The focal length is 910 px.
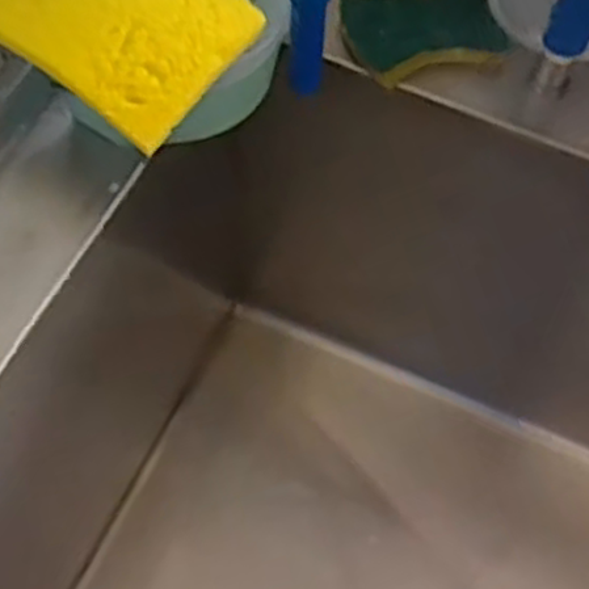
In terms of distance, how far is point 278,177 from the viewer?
918 millimetres

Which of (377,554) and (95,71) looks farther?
(377,554)

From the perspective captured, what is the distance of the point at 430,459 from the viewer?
88.0cm

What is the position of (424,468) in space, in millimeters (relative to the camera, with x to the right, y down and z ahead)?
(125, 168, 875)

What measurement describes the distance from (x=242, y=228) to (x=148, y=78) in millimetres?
454

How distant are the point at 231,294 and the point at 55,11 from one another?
18.88 inches

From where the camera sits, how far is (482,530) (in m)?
0.86

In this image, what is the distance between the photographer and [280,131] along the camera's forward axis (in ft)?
2.99

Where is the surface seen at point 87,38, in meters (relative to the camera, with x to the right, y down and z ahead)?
(-0.104, -0.128, 0.455)

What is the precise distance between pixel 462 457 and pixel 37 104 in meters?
0.53

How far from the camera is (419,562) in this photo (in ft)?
2.75

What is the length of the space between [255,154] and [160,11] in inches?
17.31

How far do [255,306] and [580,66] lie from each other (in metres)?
0.44

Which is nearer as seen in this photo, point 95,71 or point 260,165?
point 95,71

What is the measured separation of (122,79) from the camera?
1.493 feet

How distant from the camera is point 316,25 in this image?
20.51 inches

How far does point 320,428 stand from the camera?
2.889 feet

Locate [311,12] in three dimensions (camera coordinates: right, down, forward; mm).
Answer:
(10, -158, 511)

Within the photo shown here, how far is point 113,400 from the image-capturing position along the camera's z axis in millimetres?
826

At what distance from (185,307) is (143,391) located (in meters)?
0.09
